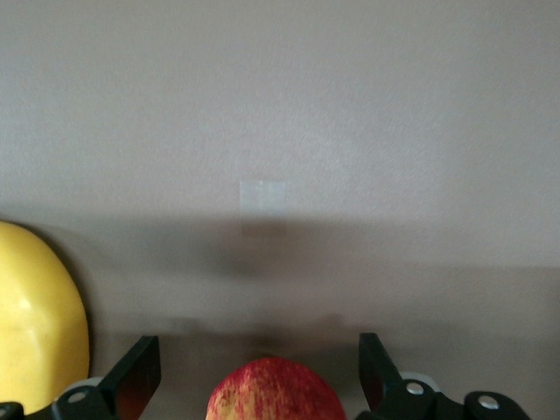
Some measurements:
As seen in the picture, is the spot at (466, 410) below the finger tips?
Yes.

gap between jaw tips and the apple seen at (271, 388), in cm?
Around 2.3 cm.

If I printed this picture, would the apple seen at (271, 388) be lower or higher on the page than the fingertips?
Lower.

